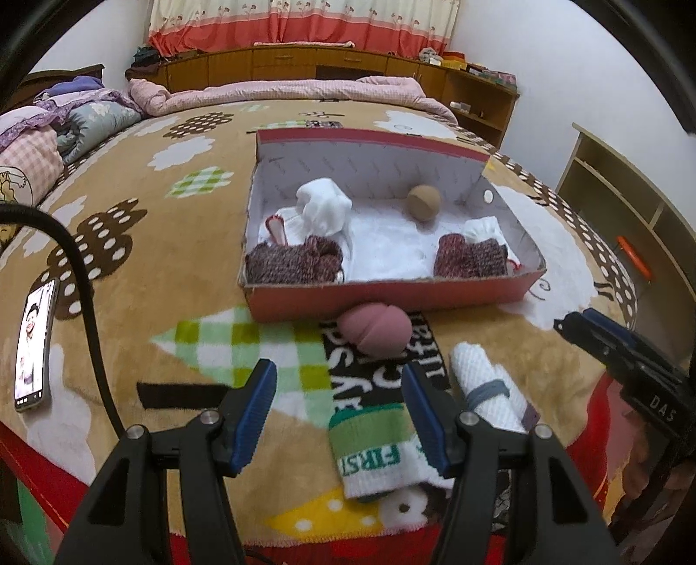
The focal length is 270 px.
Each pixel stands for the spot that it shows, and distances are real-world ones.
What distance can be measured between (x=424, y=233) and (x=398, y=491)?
9.85 inches

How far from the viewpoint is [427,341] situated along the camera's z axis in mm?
200

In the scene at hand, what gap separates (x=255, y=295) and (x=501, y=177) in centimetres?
58.3

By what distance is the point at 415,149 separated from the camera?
25.5 cm

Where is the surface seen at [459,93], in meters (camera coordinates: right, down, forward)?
(1.006, -1.670, 1.533)

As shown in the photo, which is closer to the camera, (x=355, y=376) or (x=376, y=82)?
(x=355, y=376)

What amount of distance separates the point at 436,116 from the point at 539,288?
3.294ft

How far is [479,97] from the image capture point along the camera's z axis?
148.6 cm

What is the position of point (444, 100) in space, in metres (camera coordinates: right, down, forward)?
(0.895, -1.629, 1.619)

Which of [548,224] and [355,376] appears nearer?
[355,376]

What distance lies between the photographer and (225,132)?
0.519 m

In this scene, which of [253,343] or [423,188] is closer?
[253,343]

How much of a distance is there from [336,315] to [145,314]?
164 mm

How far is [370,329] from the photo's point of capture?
0.560ft

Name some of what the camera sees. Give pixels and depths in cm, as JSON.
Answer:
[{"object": "box", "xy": [391, 299], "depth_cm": 19.0}]

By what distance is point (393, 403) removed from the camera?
0.551 ft

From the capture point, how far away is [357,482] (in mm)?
121

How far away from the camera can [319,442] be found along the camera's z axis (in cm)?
15.8
